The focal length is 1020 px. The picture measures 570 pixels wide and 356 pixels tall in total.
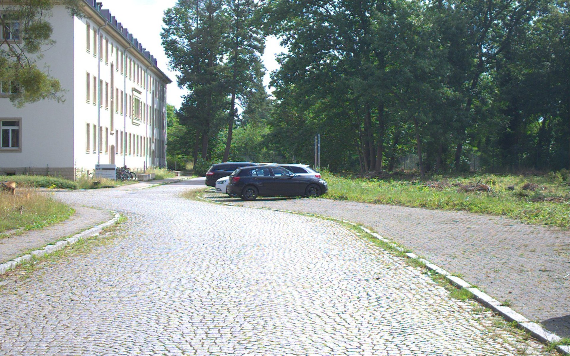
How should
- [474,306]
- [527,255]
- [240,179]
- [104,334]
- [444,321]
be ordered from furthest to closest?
[240,179]
[527,255]
[474,306]
[444,321]
[104,334]

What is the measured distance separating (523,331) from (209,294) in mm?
3743

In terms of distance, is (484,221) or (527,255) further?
(484,221)

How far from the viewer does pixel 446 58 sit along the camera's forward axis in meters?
78.2

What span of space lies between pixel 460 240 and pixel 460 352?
12252 millimetres

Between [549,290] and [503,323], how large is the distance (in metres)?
2.51

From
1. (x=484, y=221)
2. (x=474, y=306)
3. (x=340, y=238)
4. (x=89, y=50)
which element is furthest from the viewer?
(x=89, y=50)

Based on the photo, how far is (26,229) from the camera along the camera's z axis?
21.2m

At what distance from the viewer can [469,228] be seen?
2485cm

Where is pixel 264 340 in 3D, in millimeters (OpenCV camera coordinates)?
(-163, 1444, 8921)

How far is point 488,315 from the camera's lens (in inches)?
430

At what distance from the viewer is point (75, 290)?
491 inches

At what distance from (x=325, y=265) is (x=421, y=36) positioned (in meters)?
64.3

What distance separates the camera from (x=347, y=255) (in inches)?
696

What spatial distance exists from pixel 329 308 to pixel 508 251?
8.07 meters

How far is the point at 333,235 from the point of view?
73.5 ft

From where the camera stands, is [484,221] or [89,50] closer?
[484,221]

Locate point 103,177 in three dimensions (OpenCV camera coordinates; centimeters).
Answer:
(-1127, 17, 6375)

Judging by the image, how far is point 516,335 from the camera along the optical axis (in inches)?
385

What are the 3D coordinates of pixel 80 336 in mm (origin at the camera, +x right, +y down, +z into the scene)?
(-1808, 1436, 9085)

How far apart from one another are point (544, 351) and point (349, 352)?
1825mm

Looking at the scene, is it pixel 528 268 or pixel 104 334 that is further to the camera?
pixel 528 268

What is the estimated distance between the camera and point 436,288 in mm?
13144
